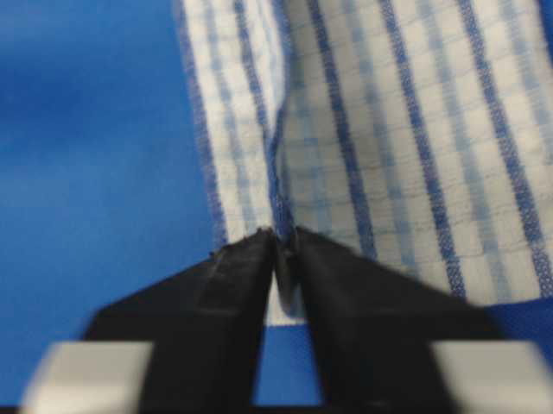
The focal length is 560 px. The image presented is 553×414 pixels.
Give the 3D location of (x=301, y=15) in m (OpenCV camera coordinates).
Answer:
(0.011, -0.078, 0.218)

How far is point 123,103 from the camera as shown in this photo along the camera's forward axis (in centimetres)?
24.3

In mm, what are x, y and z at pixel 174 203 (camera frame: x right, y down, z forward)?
(-40, -5, 229)

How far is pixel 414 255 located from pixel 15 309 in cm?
16.7

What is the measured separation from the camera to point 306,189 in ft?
0.68

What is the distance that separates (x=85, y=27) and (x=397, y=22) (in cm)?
14.0

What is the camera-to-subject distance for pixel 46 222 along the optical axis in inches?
9.58

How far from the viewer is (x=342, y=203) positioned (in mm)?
203

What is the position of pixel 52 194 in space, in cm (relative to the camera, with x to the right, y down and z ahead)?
(-9.6, -0.9, 24.5)

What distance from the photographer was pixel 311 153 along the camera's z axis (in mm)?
210

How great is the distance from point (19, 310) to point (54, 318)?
0.057 feet

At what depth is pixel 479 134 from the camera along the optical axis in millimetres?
193

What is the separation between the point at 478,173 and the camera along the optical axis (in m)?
0.19

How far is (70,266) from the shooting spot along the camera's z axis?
9.34 inches

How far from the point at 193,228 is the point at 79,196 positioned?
56 mm

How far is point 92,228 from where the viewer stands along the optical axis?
9.38 inches

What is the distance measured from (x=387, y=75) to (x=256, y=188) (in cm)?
6.4

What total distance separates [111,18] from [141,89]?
0.04 metres
